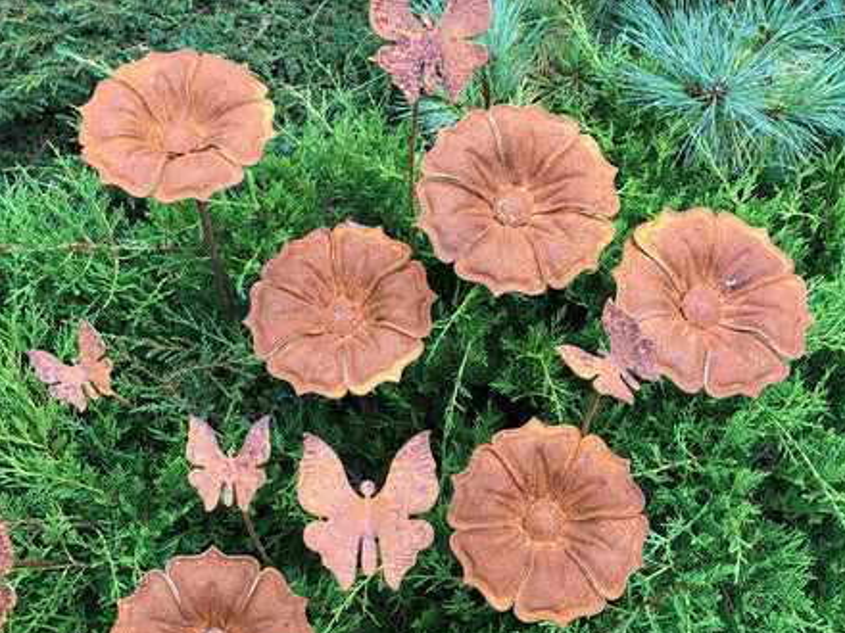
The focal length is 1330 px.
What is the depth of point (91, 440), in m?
0.986
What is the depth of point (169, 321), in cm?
103.9
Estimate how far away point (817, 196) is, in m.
1.099
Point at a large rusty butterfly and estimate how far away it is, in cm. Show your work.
Location: (367, 511)
Edges: (306, 511), (434, 503)
Span in the image = sqrt((434 - 306)^2 + (511 - 503)^2) = 128 px
True span: about 7.2 cm
Depth = focal length * true span / span in the image = 1330 * 7.2 / 128 = 74.8 cm
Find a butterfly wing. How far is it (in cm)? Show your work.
Location: (331, 507)
Edges: (312, 436), (348, 587)
Span in the image = sqrt((348 - 312)^2 + (587 - 436)^2) = 155 px
True span: about 8.7 cm
Depth = focal length * true span / span in the image = 1330 * 8.7 / 155 = 74.7 cm
